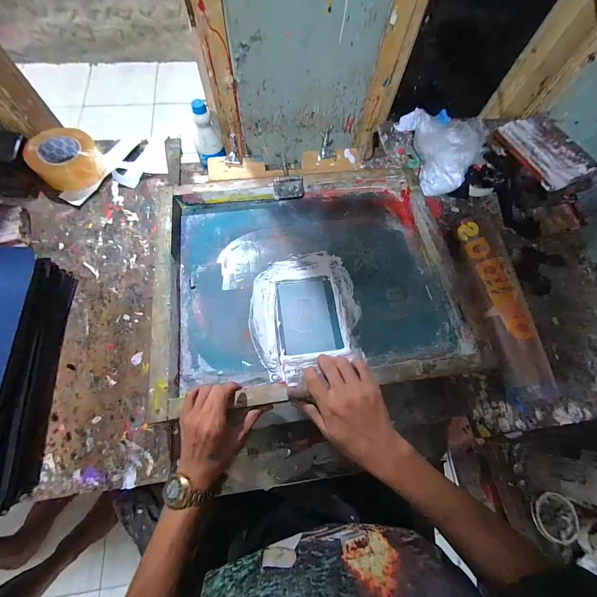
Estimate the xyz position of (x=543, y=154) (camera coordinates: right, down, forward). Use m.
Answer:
(0.495, -0.291, 0.553)

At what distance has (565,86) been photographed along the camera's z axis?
670 mm

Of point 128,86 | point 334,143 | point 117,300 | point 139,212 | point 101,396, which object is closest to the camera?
point 101,396

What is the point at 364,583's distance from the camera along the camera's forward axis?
258mm

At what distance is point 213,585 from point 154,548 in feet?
0.300

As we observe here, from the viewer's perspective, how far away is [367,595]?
248 millimetres

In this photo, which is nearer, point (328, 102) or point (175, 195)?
point (175, 195)

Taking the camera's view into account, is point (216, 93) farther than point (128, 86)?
No

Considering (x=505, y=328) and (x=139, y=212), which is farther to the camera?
(x=139, y=212)

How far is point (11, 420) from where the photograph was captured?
1.254 ft

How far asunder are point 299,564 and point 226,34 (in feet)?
2.585

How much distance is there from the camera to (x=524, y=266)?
1.913ft

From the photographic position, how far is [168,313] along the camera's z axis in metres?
0.452

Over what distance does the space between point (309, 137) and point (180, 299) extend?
51.4 cm

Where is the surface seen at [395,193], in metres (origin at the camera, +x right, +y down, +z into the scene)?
(0.224, -0.243, 0.635)

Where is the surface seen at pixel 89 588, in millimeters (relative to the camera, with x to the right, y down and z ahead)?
(-620, 861, 812)

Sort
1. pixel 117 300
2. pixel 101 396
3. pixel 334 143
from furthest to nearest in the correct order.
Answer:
1. pixel 334 143
2. pixel 117 300
3. pixel 101 396

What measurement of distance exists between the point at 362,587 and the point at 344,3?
2.654 ft

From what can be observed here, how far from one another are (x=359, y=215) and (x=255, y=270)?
25.8 cm

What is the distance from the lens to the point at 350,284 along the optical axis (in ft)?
1.742

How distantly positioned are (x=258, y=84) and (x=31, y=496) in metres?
0.812

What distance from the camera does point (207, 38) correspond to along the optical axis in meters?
0.494

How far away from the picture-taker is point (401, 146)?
681mm
